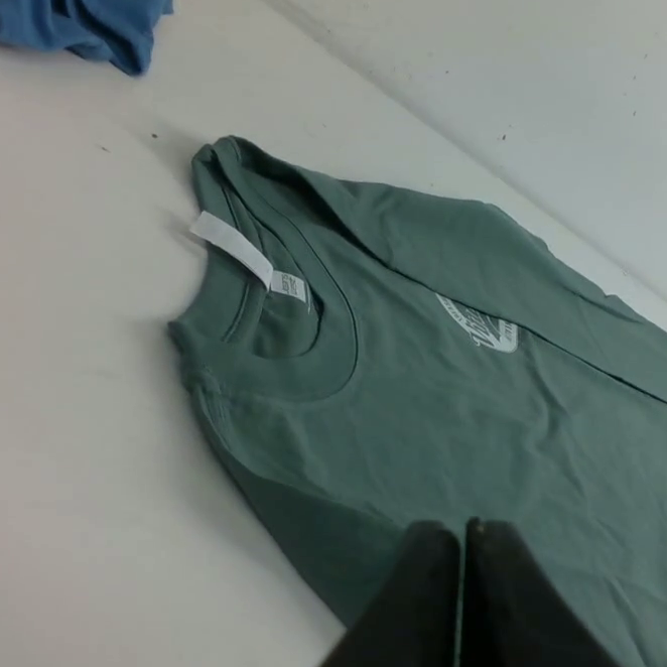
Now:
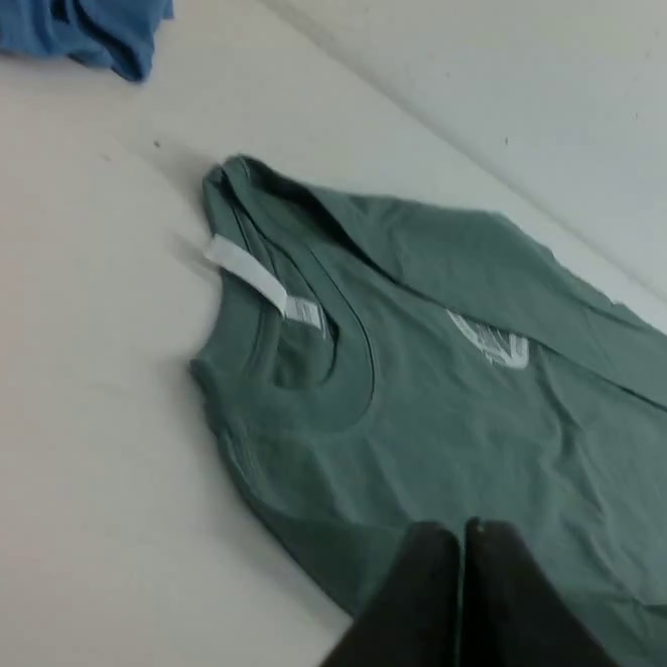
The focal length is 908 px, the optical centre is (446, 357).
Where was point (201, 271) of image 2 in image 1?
[186, 243]
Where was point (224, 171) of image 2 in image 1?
[214, 151]
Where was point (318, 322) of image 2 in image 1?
[304, 297]
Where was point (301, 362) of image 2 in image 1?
[283, 333]
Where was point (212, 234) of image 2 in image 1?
[199, 210]
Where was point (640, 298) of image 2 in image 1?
[631, 289]
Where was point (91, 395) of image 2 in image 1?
[76, 358]
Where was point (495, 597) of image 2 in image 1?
on the gripper
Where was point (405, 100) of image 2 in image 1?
[399, 90]
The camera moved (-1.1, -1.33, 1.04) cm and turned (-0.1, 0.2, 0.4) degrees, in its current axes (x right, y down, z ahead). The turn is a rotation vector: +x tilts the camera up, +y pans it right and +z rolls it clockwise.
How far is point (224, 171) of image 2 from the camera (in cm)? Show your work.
Match in image 1: (214, 151)
Lens distortion: small
Corrected for the turn = (214, 151) rotated by (0.1, -0.2, -0.4) degrees = (209, 151)
Parallax in y = 151 - 171 = -20 px
Pixels from centre = 151 - 357 = -206 px
Depth = (focal length · move down - pixels from centre · move ahead) / parallax = (908 · (-1.33) - (-206) · 1.04) / (-20) = (-1207.64 - (-214.24)) / (-20) = -993.4 / (-20) = 49.7 cm
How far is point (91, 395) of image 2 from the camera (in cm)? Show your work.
Match in image 1: (76, 358)
Lens distortion: small
Corrected for the turn = (76, 358) rotated by (0.1, -0.2, -0.4) degrees = (72, 359)
Parallax in y = 359 - 395 = -36 px
Pixels from centre = 359 - 357 = 2 px
Depth = (focal length · move down - pixels from centre · move ahead) / parallax = (908 · (-1.33) - 2 · 1.04) / (-36) = (-1207.64 - 2.08) / (-36) = -1209.72 / (-36) = 33.6 cm
